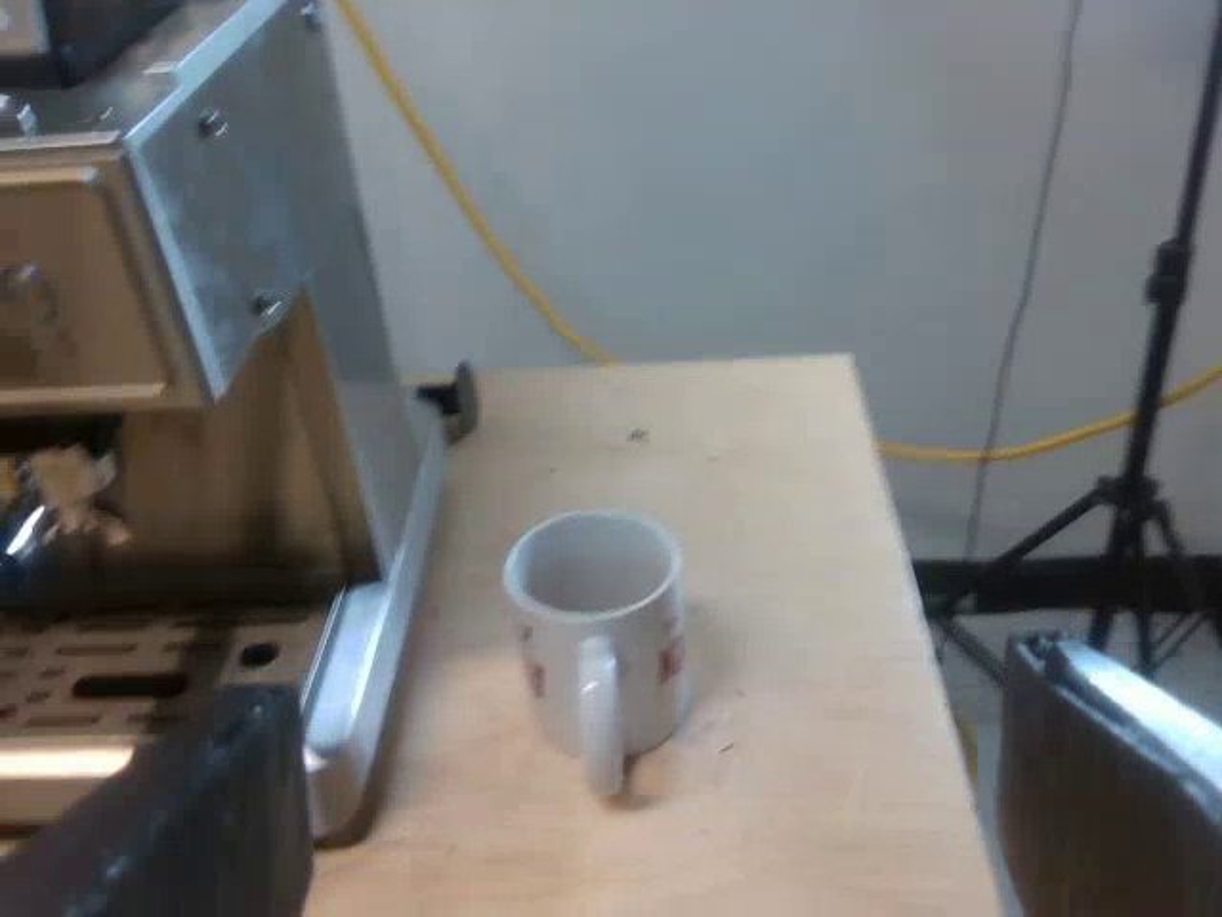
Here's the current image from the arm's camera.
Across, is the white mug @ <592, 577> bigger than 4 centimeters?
Yes
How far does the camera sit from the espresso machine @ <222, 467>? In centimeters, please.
57 centimeters, roughly.
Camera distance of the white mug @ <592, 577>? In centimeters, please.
The white mug @ <592, 577> sits about 59 centimeters away.
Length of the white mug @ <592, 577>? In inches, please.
around 5 inches
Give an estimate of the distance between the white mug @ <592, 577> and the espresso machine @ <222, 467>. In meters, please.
About 0.19 meters, straight-line.
